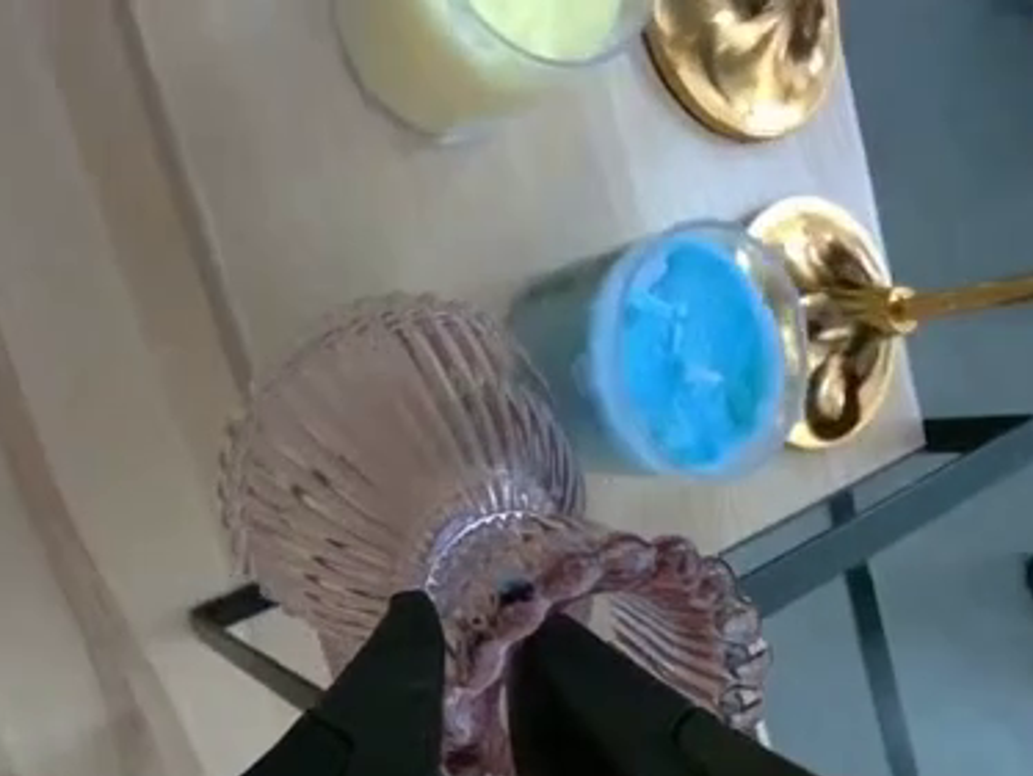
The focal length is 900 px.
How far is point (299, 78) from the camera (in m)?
0.18
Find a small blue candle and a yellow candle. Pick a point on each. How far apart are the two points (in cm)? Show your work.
Small blue candle: at (650, 330), depth ~ 18.0 cm
Yellow candle: at (454, 59), depth ~ 16.6 cm
Gap in the image plane ~ 6.2 cm
Depth gap = 18.0 - 16.6 = 1.4 cm
Distance = sqrt(gap in the image plane**2 + depth gap**2) = sqrt(6.2**2 + 1.4**2) = 6.4 cm
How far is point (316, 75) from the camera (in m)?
0.18
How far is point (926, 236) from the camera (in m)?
1.84
